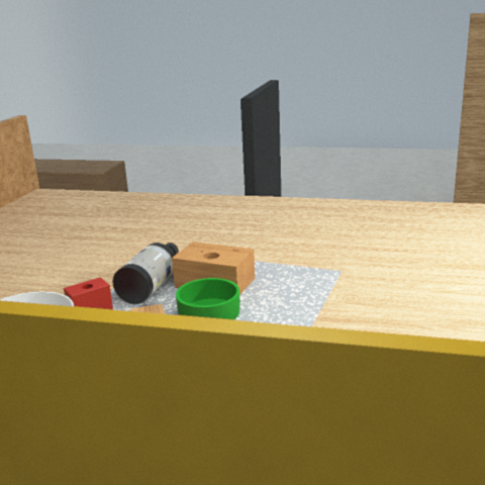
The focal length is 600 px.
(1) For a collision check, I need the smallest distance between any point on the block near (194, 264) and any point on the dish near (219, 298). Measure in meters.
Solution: 0.013 metres.
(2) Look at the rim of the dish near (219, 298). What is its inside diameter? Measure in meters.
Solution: 0.091 metres.
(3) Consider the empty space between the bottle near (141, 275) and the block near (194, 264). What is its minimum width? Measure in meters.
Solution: 0.008 metres.
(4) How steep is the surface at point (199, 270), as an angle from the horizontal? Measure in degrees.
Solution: 90°.
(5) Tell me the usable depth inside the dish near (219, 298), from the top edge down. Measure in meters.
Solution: 0.035 metres.
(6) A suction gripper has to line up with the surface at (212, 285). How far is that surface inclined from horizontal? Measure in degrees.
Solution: 89°.
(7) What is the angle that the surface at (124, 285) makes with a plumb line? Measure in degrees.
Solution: 0°.
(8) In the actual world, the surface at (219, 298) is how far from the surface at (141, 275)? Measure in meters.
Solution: 0.132 metres.
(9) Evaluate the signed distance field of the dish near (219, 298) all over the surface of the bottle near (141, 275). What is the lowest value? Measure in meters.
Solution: 0.050 metres.
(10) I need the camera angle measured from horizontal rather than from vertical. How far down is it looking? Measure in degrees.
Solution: 22°.
